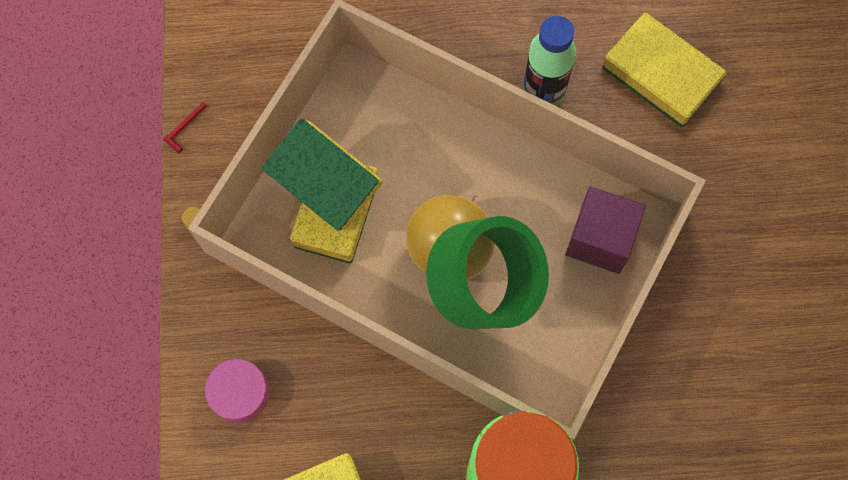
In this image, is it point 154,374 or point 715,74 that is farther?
point 154,374

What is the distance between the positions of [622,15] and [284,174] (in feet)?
1.28

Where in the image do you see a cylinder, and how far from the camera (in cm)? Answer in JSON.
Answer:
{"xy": [237, 390], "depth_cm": 95.5}

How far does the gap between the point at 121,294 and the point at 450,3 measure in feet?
3.55

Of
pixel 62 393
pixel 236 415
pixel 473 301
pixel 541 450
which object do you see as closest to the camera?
pixel 541 450

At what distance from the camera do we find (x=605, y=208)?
3.170ft

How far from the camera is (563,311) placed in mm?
994

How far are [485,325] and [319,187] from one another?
19.6cm

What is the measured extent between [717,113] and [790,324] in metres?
0.22

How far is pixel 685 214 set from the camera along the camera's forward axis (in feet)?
3.10

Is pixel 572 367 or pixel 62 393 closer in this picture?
pixel 572 367

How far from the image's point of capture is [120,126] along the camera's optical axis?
2.04 metres

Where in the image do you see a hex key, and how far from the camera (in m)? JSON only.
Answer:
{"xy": [181, 127], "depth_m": 1.050}

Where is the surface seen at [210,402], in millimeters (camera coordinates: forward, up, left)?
(953, -144, 189)

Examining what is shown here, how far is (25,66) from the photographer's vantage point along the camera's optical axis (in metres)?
2.08

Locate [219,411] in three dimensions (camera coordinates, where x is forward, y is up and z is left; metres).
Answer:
(0.950, -0.152, 0.181)

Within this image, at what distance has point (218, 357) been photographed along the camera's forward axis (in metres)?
0.99

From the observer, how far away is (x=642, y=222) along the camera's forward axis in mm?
1018

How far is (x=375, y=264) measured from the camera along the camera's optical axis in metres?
1.01
